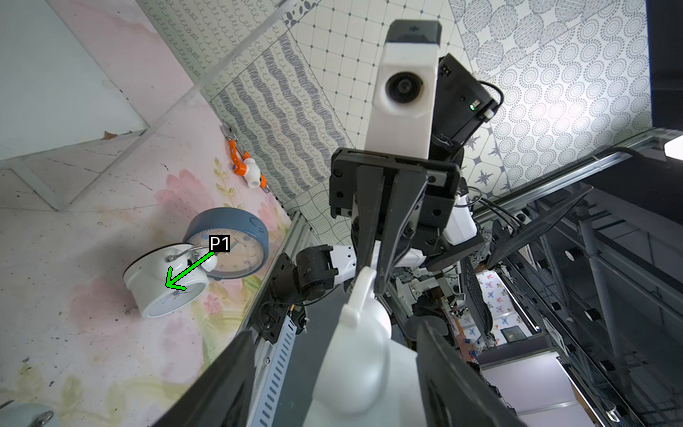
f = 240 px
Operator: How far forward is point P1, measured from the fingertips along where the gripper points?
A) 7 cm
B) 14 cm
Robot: B)
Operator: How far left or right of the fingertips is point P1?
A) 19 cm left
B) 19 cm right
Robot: A)
